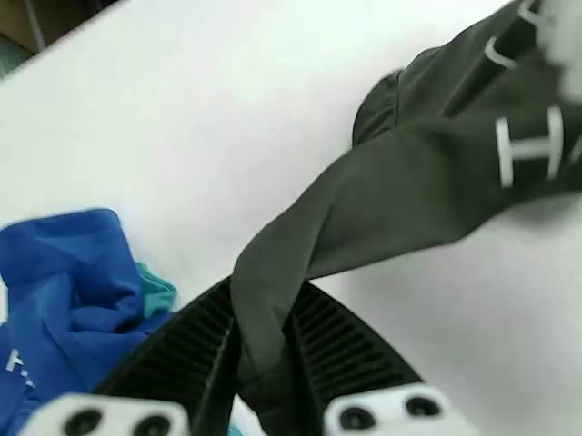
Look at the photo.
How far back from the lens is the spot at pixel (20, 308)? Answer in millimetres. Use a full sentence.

The z-distance from the camera to the spot at pixel (20, 308) is 317 millimetres.

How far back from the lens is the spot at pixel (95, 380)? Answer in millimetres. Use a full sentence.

The depth at the spot at pixel (95, 380) is 283 millimetres.

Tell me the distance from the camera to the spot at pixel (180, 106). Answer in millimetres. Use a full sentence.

By my estimate, the spot at pixel (180, 106) is 375 millimetres from the camera.

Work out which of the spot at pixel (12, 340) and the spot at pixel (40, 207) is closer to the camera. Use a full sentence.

From the camera's viewpoint, the closer of the spot at pixel (12, 340) and the spot at pixel (40, 207) is the spot at pixel (12, 340).

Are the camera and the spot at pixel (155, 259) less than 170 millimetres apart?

no

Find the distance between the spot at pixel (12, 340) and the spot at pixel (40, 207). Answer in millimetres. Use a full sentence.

The segment joining the spot at pixel (12, 340) and the spot at pixel (40, 207) has a length of 134 millimetres.

